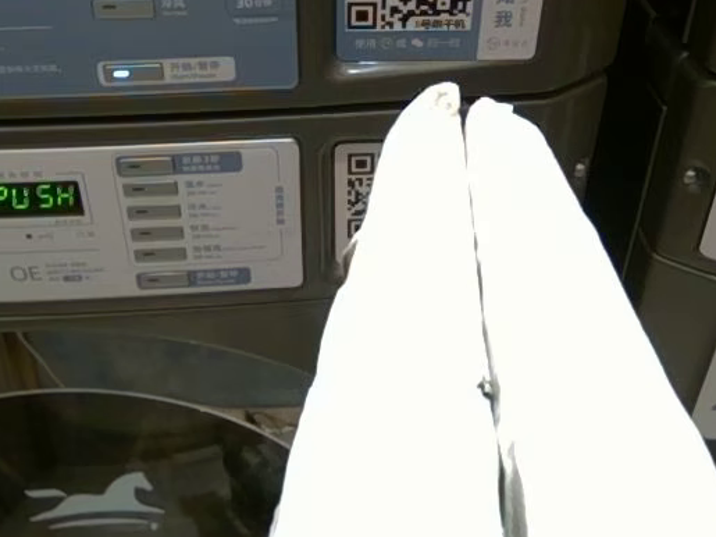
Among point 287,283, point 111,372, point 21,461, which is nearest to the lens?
point 287,283

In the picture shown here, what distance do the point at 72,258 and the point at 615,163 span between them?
0.33 m

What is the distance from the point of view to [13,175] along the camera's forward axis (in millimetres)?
457

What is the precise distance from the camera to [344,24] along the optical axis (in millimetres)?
423

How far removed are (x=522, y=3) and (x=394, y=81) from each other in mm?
72

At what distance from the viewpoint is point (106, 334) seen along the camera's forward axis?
0.55 meters

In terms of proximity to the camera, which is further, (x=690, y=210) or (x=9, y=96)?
(x=690, y=210)

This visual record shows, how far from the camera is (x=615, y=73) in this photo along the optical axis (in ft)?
1.80

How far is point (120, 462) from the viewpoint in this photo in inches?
25.95

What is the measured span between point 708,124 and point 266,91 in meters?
0.25

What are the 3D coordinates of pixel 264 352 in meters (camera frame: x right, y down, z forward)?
(-0.056, 0.050, 0.564)

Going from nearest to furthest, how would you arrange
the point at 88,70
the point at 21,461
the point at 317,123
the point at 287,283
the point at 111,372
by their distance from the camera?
the point at 88,70 < the point at 317,123 < the point at 287,283 < the point at 111,372 < the point at 21,461

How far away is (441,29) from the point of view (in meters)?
0.43

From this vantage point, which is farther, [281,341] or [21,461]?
[21,461]

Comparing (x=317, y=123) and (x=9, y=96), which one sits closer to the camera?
(x=9, y=96)

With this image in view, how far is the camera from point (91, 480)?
668mm

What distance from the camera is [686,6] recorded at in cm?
47.8

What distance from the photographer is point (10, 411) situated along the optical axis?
605 millimetres

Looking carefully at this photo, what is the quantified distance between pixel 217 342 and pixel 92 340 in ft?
0.24

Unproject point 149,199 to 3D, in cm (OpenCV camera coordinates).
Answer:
(-10.8, -3.6, 47.5)

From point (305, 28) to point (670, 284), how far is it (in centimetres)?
29.7

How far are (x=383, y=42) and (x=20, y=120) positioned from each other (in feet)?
0.59

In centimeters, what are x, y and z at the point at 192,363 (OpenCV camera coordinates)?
(-10.2, 5.8, 57.8)
